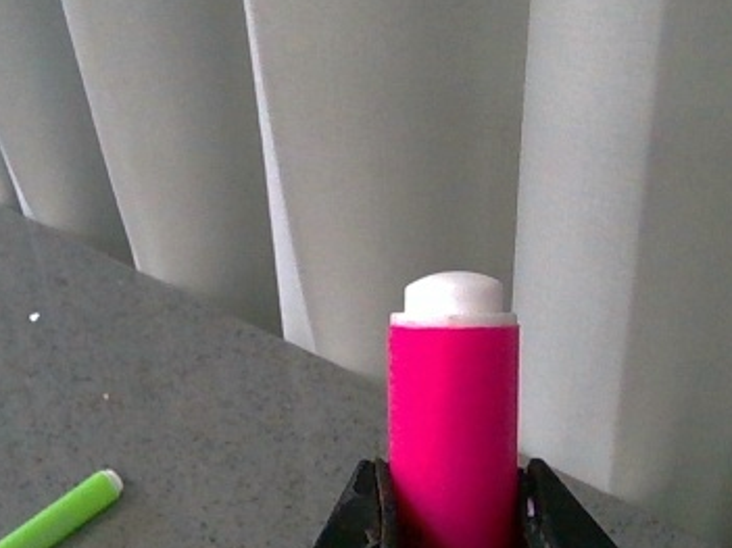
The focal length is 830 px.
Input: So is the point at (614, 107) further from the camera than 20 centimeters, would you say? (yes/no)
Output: Yes.
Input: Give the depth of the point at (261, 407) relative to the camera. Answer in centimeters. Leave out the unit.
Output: 46
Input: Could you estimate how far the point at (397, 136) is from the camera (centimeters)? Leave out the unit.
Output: 40
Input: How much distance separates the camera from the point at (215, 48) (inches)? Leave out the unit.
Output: 18
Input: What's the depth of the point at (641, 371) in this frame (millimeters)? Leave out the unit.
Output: 345
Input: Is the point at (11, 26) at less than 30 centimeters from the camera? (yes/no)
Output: No.
